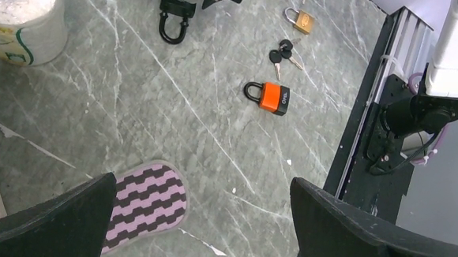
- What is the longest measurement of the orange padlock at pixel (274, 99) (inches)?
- 2.9in.
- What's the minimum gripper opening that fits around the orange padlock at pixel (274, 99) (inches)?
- 1.7in.
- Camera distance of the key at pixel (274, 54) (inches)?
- 20.5in.
